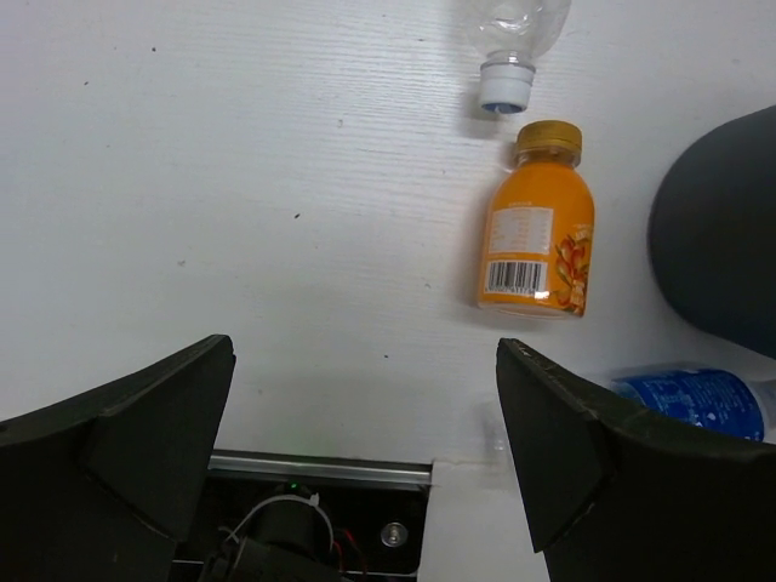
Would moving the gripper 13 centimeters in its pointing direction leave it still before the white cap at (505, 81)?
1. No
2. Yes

2.

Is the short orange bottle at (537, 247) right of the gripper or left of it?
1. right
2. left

1.

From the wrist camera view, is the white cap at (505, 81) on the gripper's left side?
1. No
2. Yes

1.

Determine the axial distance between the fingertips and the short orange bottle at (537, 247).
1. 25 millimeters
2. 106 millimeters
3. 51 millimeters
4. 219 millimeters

2.

